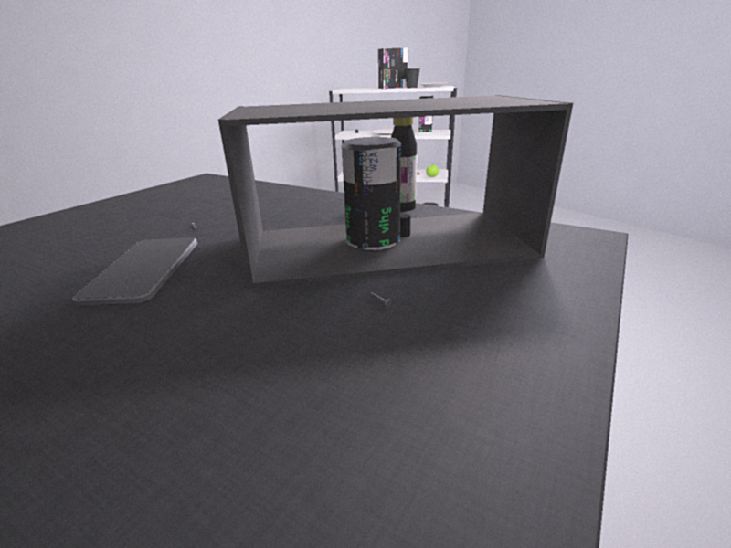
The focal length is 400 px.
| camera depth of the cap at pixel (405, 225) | 50.3 centimetres. |
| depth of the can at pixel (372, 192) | 43.7 centimetres. |
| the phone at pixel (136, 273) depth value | 43.4 centimetres. |
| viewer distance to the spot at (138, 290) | 39.8 centimetres. |
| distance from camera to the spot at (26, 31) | 204.8 centimetres. |
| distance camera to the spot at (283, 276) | 42.4 centimetres. |
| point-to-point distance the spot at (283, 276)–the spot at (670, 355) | 192.7 centimetres. |
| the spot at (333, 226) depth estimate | 55.7 centimetres. |
